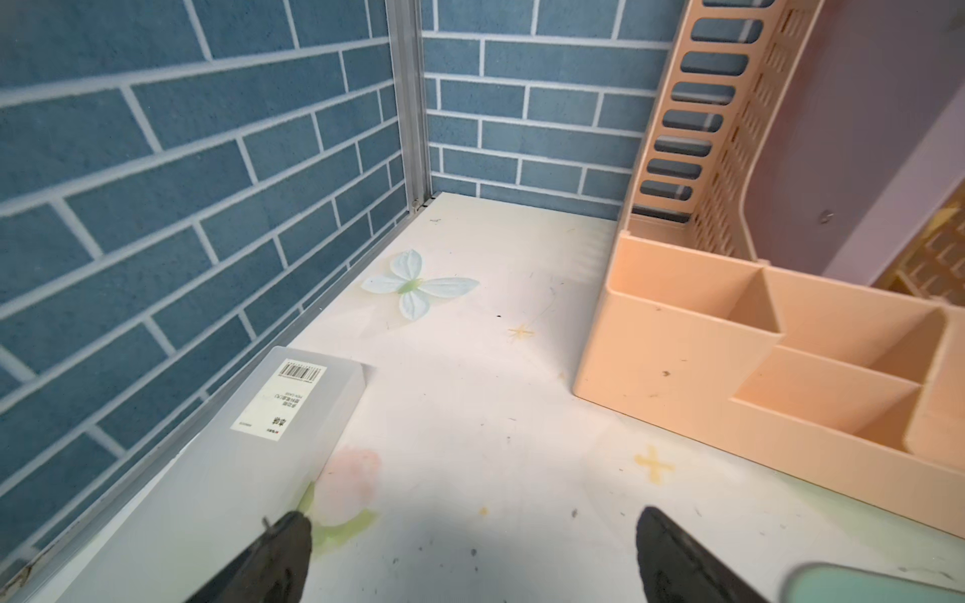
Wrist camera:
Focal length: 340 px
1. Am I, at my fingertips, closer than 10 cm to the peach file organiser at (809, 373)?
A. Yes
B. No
B
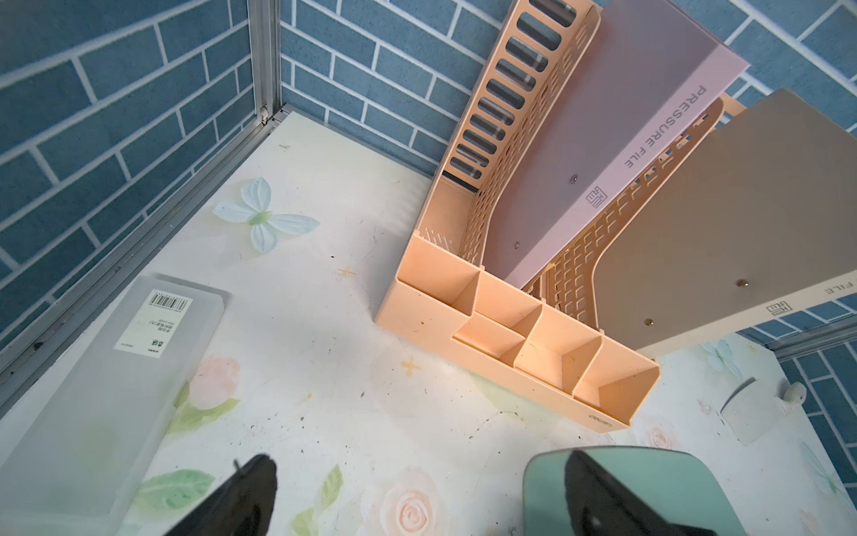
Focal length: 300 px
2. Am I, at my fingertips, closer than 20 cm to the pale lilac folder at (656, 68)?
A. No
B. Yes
A
